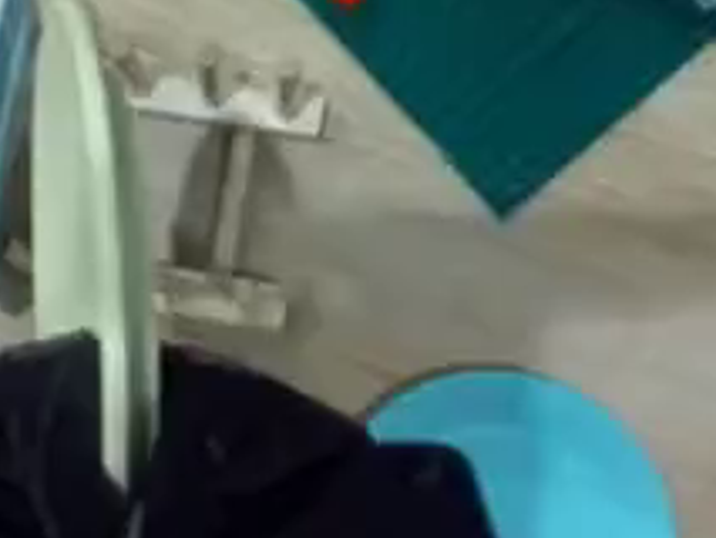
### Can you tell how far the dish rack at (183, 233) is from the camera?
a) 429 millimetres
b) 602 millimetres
a)

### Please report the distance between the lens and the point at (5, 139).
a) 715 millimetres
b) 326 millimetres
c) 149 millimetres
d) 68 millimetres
b)

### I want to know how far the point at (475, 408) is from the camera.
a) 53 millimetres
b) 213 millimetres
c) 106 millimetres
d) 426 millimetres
d)

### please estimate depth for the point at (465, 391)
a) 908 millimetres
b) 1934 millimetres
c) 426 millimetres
c)

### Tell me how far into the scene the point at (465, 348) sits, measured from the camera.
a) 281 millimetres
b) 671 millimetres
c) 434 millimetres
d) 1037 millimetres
c)

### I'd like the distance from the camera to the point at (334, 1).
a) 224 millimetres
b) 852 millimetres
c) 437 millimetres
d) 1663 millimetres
c)

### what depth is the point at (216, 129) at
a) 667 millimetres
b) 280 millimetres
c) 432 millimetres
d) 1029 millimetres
c)

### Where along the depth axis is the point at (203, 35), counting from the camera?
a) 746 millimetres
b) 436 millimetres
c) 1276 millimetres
b)

